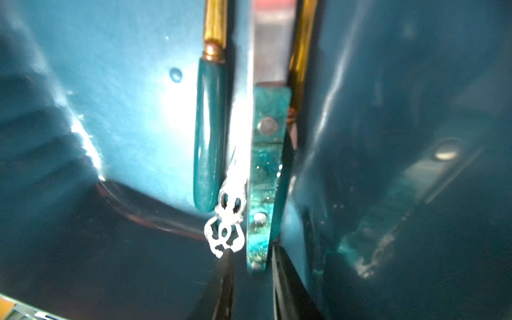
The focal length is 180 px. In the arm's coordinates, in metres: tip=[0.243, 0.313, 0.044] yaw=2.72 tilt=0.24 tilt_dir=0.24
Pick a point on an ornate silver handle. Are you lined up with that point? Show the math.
Ornate silver handle: pixel (224, 230)
Going straight down, the gripper lands at: (255, 252)
Offset right in the picture ≈ -0.020 m
Offset up in the picture ≈ 0.000 m
Picture right, in the arm's axes = (cos(yaw), sin(yaw)) = (cos(2.72), sin(2.72)) = (-0.912, 0.409)
Picture up, in the arm's axes = (-sin(yaw), cos(yaw)) = (-0.409, -0.912)
Move = offset right × picture right + offset up × picture up = -0.020 × (-0.912, 0.409) + 0.000 × (-0.409, -0.912) = (0.018, -0.008) m
Target = tip + move = (0.243, 0.313) + (0.018, -0.008) = (0.261, 0.305) m
Length of the move = √(0.018² + (-0.008)²) = 0.01970 m
Lined up (within 0.02 m)? 0.01970 < 0.02, so yes
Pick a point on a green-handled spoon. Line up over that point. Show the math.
Green-handled spoon: pixel (207, 144)
Going straight down, the gripper lands at: (255, 252)
Offset right in the picture ≈ -0.023 m
Offset up in the picture ≈ 0.054 m
Picture right, in the arm's axes = (cos(yaw), sin(yaw)) = (cos(2.72), sin(2.72)) = (-0.912, 0.409)
Picture up, in the arm's axes = (-sin(yaw), cos(yaw)) = (-0.409, -0.912)
Move = offset right × picture right + offset up × picture up = -0.023 × (-0.912, 0.409) + 0.054 × (-0.409, -0.912) = (-0.001, -0.059) m
Target = tip + move = (0.243, 0.313) + (-0.001, -0.059) = (0.242, 0.254) m
Length of the move = √((-0.001)² + (-0.059)²) = 0.059 m
Already lined up (within 0.02 m)? 0.059 ≥ 0.02, so no
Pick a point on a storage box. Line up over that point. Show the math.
Storage box: pixel (124, 110)
Going straight down, the gripper lands at: (255, 252)
Offset right in the picture ≈ -0.070 m
Offset up in the picture ≈ 0.062 m
Picture right, in the arm's axes = (cos(yaw), sin(yaw)) = (cos(2.72), sin(2.72)) = (-0.912, 0.409)
Picture up, in the arm's axes = (-sin(yaw), cos(yaw)) = (-0.409, -0.912)
Move = offset right × picture right + offset up × picture up = -0.070 × (-0.912, 0.409) + 0.062 × (-0.409, -0.912) = (0.038, -0.085) m
Target = tip + move = (0.243, 0.313) + (0.038, -0.085) = (0.281, 0.228) m
Length of the move = √(0.038² + (-0.085)²) = 0.093 m
Already lined up (within 0.02 m)? 0.093 ≥ 0.02, so no
